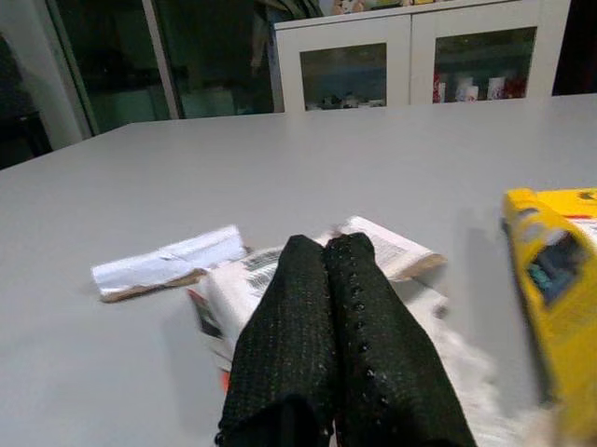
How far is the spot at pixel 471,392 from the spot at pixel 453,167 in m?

0.286

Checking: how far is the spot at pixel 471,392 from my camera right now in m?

0.140

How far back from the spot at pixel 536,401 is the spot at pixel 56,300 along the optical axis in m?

0.101

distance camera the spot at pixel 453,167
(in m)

0.383

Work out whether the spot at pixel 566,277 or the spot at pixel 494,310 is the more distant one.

spot at pixel 494,310

